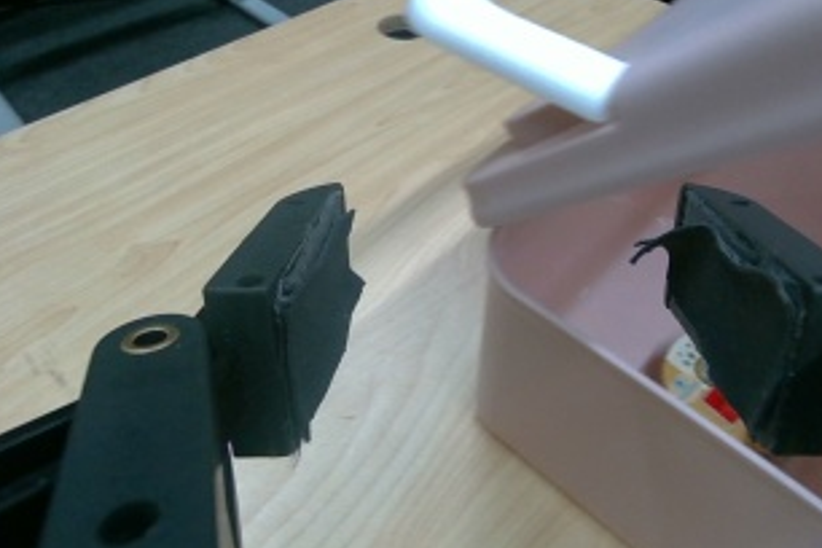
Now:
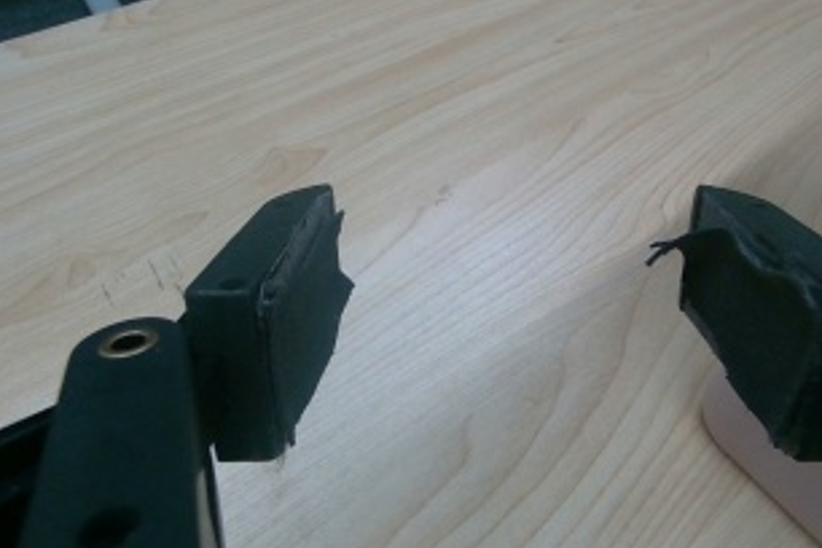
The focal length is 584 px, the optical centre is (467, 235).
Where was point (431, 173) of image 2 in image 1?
hidden
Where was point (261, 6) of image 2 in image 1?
[122, 124]
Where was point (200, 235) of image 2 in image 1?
[70, 326]
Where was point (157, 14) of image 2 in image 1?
[27, 142]
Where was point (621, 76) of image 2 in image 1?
[431, 147]
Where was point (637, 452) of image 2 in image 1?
[428, 444]
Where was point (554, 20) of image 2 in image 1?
[377, 106]
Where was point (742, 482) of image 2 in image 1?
[508, 454]
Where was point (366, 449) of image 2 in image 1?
hidden
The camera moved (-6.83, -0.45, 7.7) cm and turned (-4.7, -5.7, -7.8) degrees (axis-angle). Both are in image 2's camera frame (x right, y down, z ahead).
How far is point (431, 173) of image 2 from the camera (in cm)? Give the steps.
Same point in image 1: hidden, so can't triangulate
Depth ≈ 30.1 cm
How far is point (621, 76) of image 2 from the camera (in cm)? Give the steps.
Same point in image 1: (431, 147)
Lens distortion: small
With the camera's turn undone = (431, 147) rotated by (4.7, 5.7, 7.8) degrees = (505, 97)
Parallax in x = 505 − 621 = -116 px
Pixels from centre = 505 − 467 = 38 px
Depth = (focal length × move right − pixels from centre × move ahead) ÷ parallax = (584 × (-6.83) − 38 × 7.7) ÷ (-116) = (-3988.72 − 292.6) ÷ (-116) = -4281.32 ÷ (-116) = 36.9 cm
